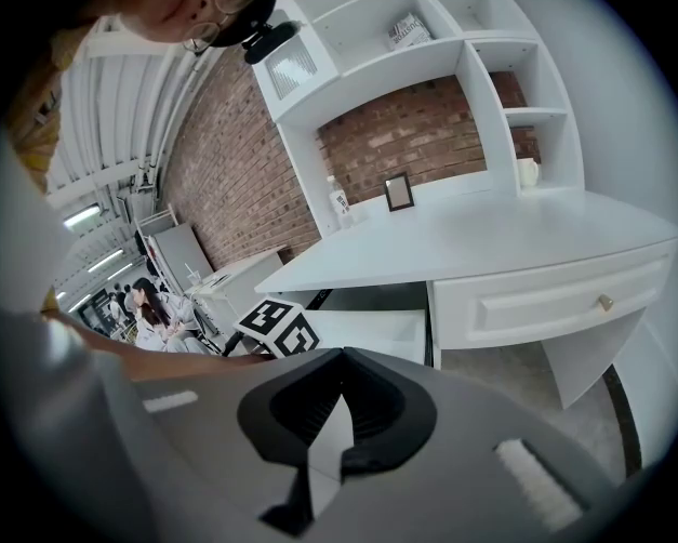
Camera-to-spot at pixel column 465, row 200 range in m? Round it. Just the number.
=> 0.43
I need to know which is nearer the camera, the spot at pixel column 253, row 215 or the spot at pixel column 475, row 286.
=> spot at pixel column 475, row 286
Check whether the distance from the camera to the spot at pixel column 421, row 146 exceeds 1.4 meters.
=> No.
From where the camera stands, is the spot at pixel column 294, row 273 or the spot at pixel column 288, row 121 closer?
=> spot at pixel column 294, row 273
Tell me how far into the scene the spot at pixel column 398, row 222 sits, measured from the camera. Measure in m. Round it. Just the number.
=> 0.46
